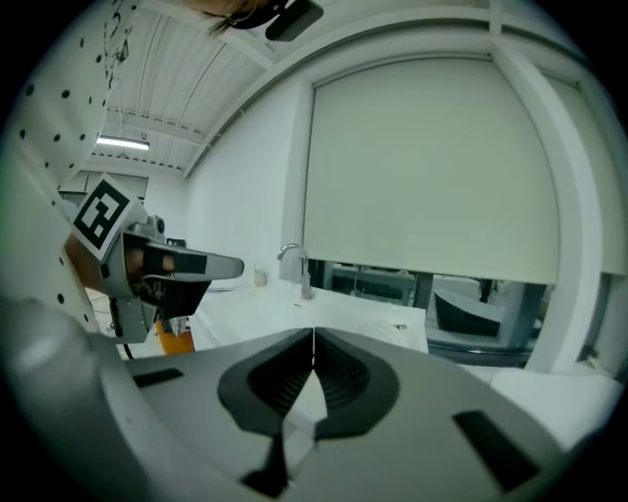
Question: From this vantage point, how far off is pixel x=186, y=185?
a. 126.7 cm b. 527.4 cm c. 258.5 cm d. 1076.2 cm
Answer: c

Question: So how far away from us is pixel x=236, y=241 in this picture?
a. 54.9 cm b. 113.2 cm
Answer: b

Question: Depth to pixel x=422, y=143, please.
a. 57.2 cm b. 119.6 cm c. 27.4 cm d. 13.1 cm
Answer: a

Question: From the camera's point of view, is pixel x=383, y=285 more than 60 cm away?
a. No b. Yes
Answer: b

